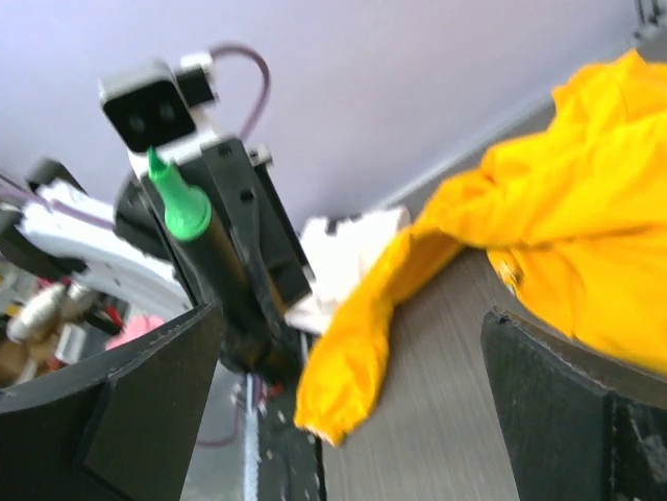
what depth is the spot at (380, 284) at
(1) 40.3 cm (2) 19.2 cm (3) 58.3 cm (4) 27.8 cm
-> (3)
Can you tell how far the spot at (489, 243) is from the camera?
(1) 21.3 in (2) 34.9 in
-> (1)
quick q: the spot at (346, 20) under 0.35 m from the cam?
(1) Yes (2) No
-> (2)
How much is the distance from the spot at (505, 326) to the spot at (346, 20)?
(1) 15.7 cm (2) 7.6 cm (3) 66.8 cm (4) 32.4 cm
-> (3)
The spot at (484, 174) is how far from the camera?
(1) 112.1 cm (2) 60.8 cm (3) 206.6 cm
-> (2)
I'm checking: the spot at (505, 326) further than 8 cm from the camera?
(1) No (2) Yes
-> (2)
